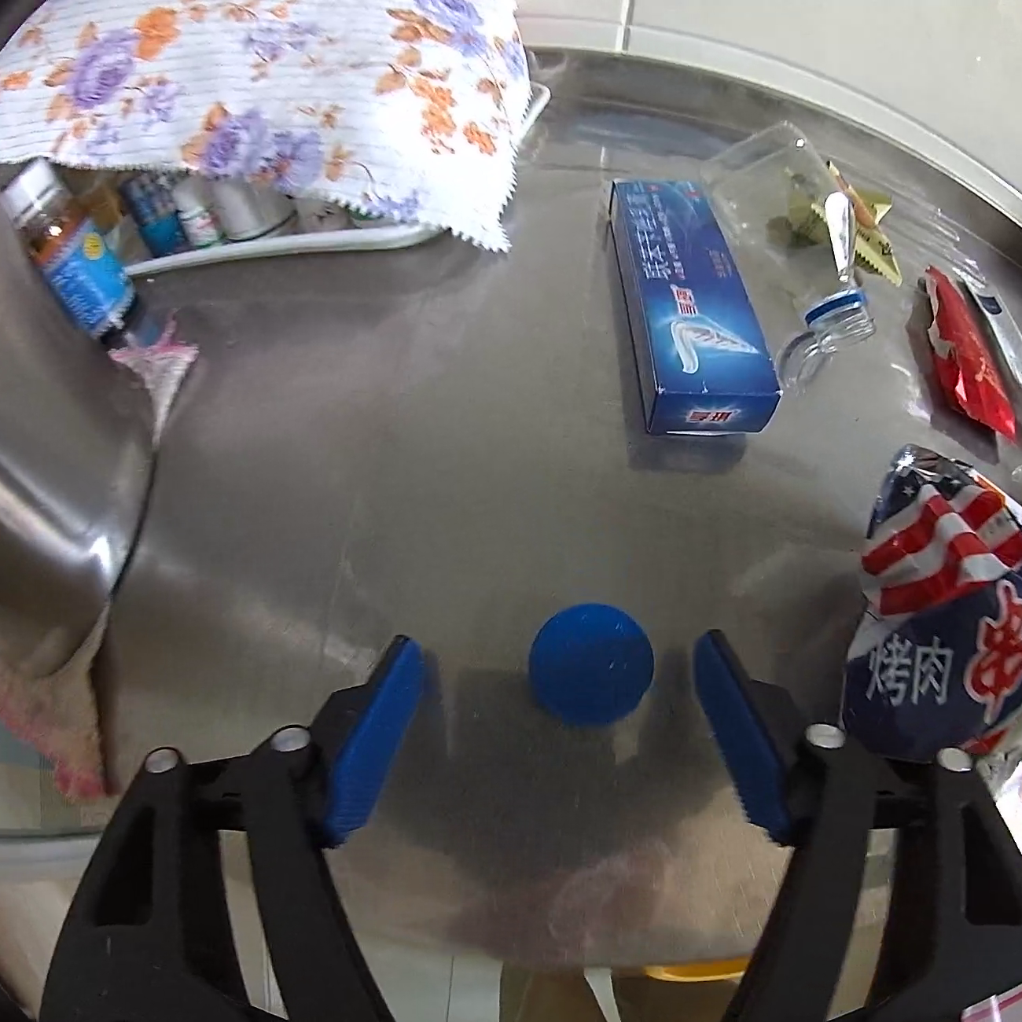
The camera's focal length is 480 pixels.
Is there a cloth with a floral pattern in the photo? Yes, a white cloth with purple and orange flowers is at the upper left.
check: width of the blue bottle cap at (590, 674) < 2 centimeters? Return JSON. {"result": false}
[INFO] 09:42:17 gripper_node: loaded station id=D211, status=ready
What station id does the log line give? The station id is D211.
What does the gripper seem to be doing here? It seems to be about to pick up a round blue object, or to have just put it down.
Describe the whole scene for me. A black gripper with blue pads is open over a shiny metal surface, with a round blue object between its fingers. Towards the back and right are a blue box, a clear plastic container and several colourful packets. At the upper left, a floral cloth covers a white-rimmed tray holding small bottles and other items.
